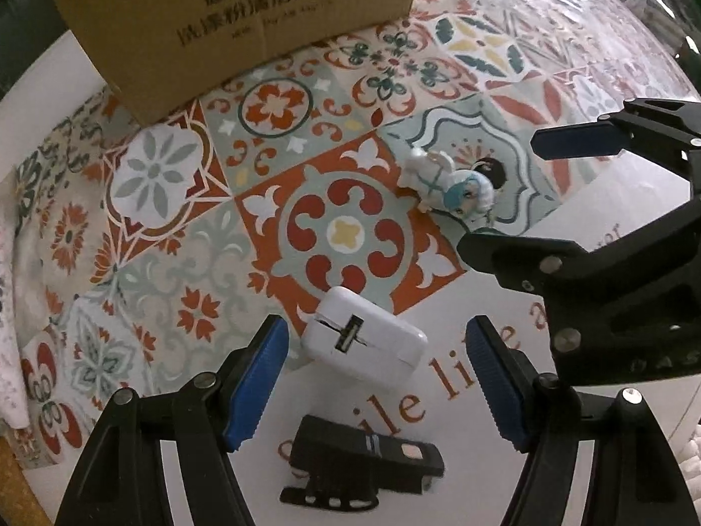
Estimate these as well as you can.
To grasp the white power adapter, the gripper must open about 2.8 centimeters.
The distance of the black bike light located at column 365, row 466 from the white power adapter located at column 365, row 338 is about 6.3 centimeters.
Seen from the camera, the white power adapter lies at a depth of 10.8 centimeters.
Measured from the camera, the black bike light is 10.9 centimeters away.
